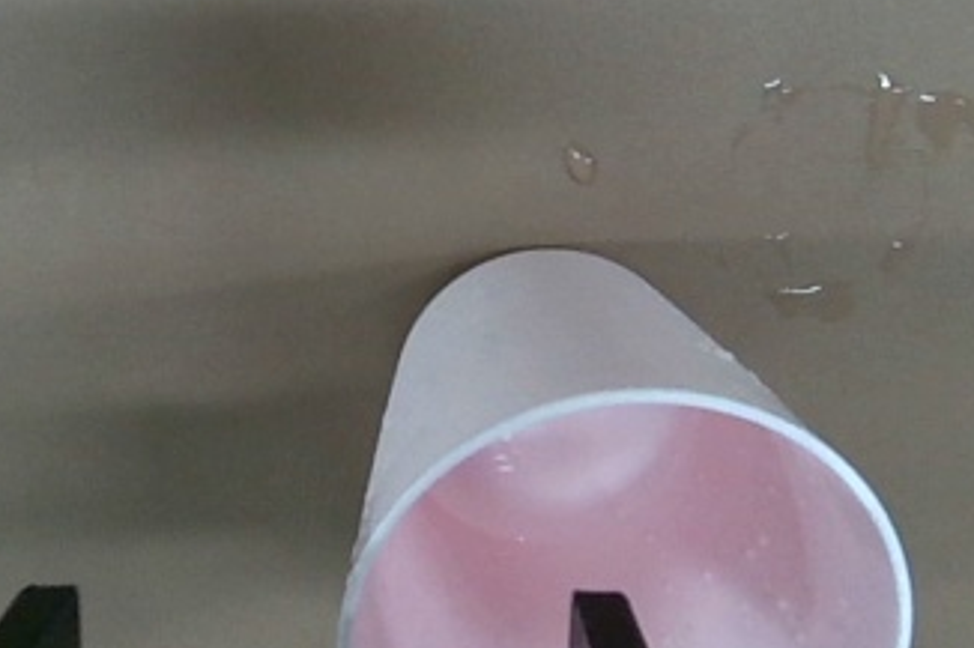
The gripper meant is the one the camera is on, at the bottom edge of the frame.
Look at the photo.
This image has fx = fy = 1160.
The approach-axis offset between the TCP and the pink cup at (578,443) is 6.1cm.
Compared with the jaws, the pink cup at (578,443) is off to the right.
